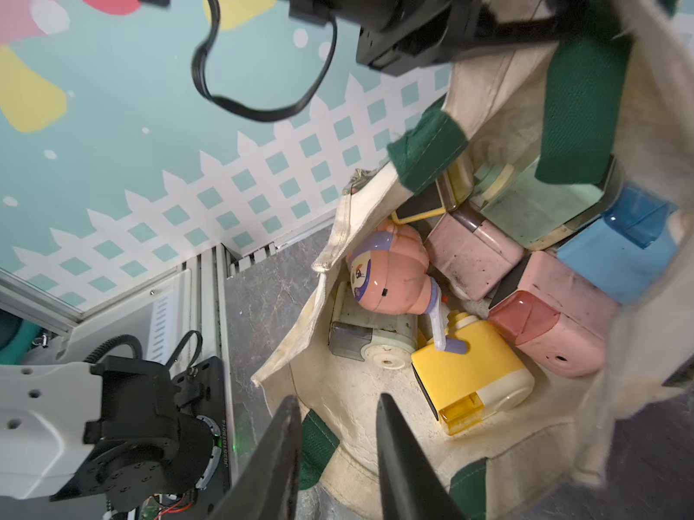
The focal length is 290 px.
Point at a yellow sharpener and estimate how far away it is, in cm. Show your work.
Pixel: (478, 383)
Edges: (428, 401), (506, 341)
Span in pixels = sqrt((506 - 428)**2 + (401 - 341)**2) = 98 px
Physical span ~ 8.3 cm
Distance = focal length * physical span / span in pixels = 290 * 8.3 / 98 = 24.6 cm
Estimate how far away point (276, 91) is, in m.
0.41
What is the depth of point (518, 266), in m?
0.27
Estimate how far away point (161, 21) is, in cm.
32.7
